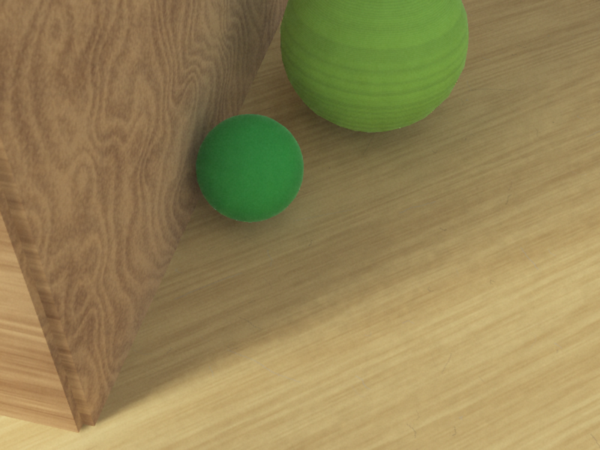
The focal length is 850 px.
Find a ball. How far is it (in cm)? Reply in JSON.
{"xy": [250, 168], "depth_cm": 31.8}
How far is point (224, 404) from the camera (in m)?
0.290
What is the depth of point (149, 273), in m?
0.311
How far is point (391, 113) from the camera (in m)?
0.353
